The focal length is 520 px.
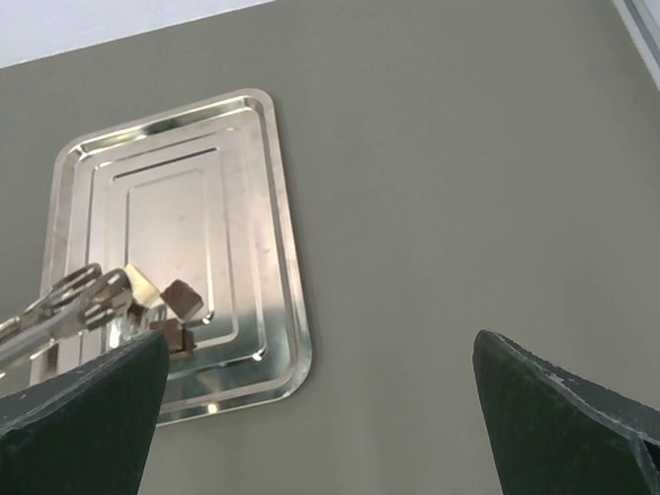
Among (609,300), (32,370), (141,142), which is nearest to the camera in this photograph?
(609,300)

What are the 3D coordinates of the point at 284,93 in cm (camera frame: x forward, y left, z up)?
(57.4, 5.1, 16.9)

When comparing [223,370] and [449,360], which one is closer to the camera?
[449,360]

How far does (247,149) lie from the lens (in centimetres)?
54.6

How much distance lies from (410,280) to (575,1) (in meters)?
0.37

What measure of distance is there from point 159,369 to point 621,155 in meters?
0.45

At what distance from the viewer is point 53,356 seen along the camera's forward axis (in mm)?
468

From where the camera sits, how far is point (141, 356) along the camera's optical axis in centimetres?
12.6

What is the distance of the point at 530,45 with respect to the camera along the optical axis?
1.761 ft

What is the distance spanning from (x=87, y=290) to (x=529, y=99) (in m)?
0.44

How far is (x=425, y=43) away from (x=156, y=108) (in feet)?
1.03

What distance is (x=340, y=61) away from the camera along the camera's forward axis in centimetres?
58.2

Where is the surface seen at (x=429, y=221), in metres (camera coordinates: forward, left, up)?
(0.461, -0.089, 0.023)

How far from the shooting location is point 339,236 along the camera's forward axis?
472mm

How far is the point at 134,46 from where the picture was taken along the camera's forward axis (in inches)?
26.42

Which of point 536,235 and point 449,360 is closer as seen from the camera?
point 449,360

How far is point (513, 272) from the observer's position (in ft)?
1.38

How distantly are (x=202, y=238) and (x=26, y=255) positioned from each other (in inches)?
7.82

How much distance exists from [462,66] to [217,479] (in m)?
0.46

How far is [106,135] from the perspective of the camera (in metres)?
0.59

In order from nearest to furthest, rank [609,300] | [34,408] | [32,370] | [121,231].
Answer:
1. [34,408]
2. [609,300]
3. [32,370]
4. [121,231]

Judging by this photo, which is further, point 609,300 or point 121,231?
point 121,231

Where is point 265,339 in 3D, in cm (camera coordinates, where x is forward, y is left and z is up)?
(43.7, 5.5, -7.9)
